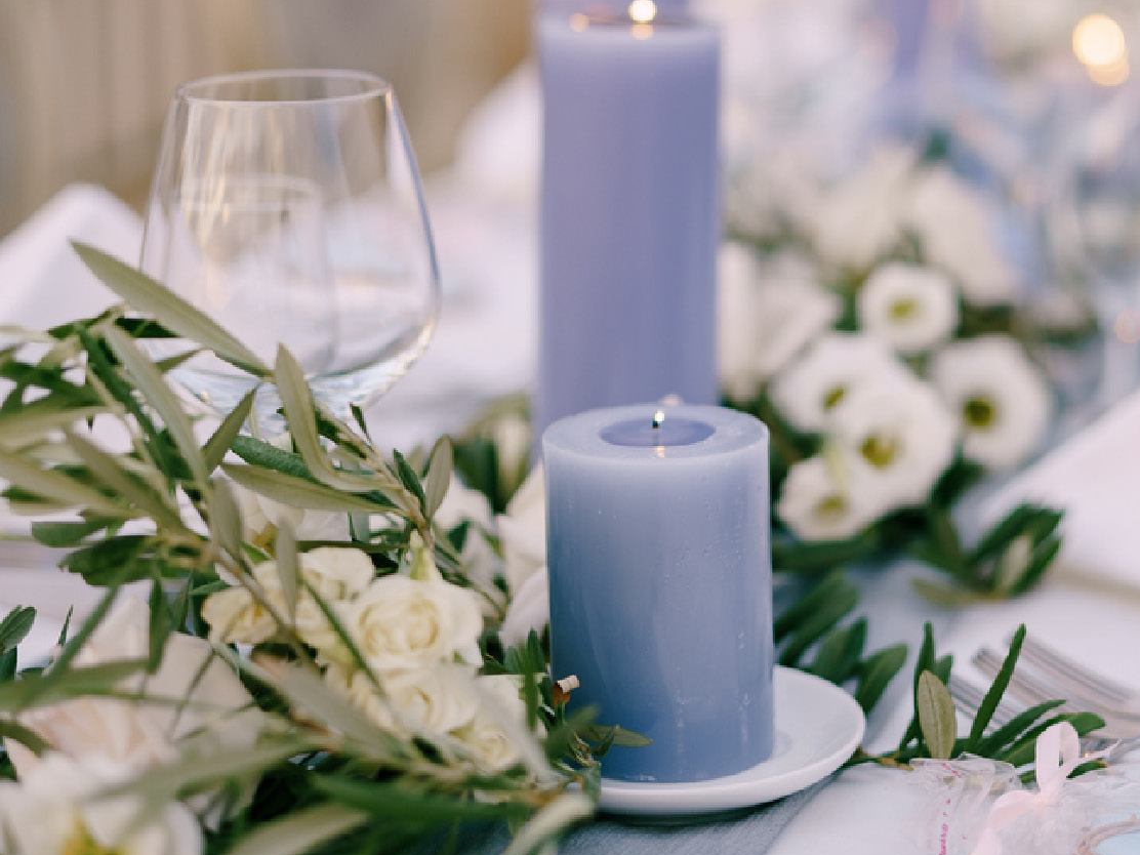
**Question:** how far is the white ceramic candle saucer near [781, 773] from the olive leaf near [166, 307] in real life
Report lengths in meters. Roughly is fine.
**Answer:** 0.23 m

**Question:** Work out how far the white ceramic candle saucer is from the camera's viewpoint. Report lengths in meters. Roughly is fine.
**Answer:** 0.92 m

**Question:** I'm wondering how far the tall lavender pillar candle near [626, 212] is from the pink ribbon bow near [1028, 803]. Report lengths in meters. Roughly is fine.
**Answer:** 0.27 m

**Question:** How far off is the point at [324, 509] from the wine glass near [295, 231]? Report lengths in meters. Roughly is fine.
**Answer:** 0.12 m

